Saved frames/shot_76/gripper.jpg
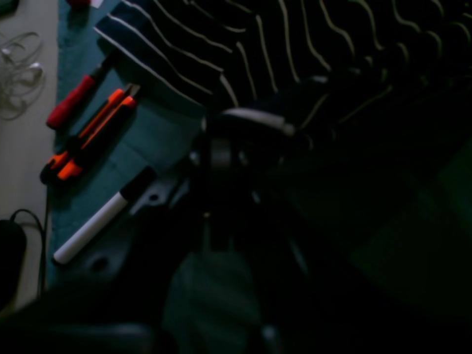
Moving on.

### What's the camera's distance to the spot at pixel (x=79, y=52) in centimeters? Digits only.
35.6

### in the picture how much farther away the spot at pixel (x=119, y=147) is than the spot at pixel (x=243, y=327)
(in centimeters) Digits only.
7.7

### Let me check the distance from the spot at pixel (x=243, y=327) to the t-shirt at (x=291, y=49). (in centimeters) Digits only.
25.4

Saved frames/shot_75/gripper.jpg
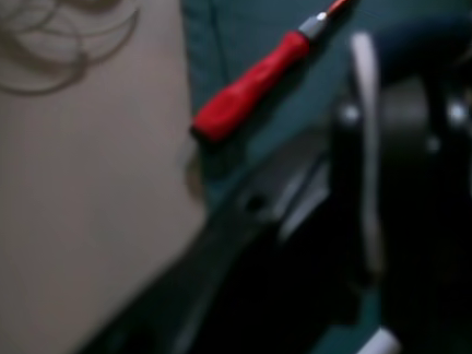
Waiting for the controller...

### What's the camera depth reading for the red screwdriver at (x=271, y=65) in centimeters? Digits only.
33.1

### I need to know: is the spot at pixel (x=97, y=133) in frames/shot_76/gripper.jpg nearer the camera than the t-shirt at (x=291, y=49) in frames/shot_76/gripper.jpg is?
No

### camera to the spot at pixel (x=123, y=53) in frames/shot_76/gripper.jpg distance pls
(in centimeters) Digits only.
32.9

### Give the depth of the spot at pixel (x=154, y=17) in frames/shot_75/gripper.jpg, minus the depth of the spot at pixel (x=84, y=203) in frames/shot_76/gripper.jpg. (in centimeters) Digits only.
5.4

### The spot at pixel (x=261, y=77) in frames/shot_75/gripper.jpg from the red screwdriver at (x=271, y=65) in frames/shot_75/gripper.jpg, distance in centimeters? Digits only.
0.9

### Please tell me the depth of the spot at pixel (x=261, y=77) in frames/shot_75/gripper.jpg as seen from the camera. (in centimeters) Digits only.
32.8

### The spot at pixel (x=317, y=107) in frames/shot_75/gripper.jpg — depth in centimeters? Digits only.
33.5

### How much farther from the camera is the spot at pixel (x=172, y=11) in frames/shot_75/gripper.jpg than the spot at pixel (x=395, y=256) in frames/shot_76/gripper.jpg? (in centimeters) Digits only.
13.8

